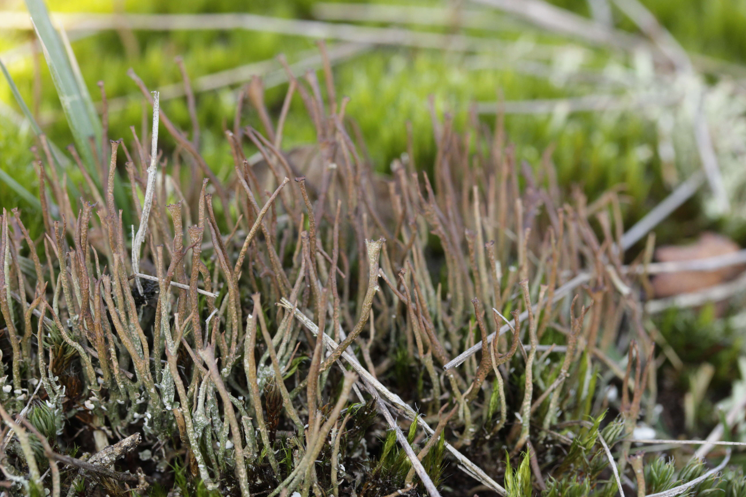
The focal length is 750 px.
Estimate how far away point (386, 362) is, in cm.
11.9
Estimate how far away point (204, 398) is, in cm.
10.2
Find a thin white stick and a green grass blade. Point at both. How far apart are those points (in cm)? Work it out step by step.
Thin white stick: pixel (147, 191), depth ≈ 10.8 cm
Green grass blade: pixel (82, 86), depth ≈ 13.2 cm
Gap in the image plane ≈ 2.8 cm
Depth gap = 13.2 - 10.8 = 2.4 cm
Total distance = √(gap in the image plane² + depth gap²) = √(2.8² + 2.4²) = 3.7 cm
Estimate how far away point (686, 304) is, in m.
0.160
